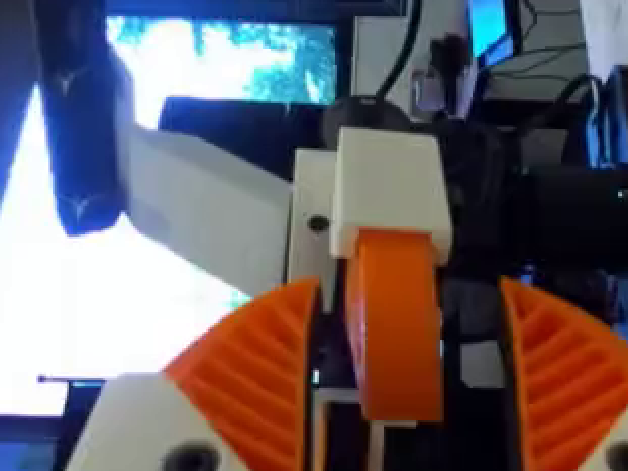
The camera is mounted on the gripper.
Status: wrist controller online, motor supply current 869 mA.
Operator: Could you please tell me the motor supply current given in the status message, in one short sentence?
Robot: The motor supply current is 869 mA.
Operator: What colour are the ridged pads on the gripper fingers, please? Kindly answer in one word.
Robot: Orange
Operator: Quick sanity check: the point at x=388, y=186 more than 40 centimeters out from the camera? Return a boolean.
Robot: False
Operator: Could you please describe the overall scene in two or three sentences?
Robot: The view looks past a pair of ridged gripper fingers towards a blocky two-part object in the middle. Behind it are white and black mechanical parts, dark cables and a lit screen. A very bright area fills much of the left side.
Operator: Please estimate how far the spot at x=35, y=241 lies from the point at x=388, y=186. Answer in centimetres. No need to be exact.
Robot: 259 centimeters.
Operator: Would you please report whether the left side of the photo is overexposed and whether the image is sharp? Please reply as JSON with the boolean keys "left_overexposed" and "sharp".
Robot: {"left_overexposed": true, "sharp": false}
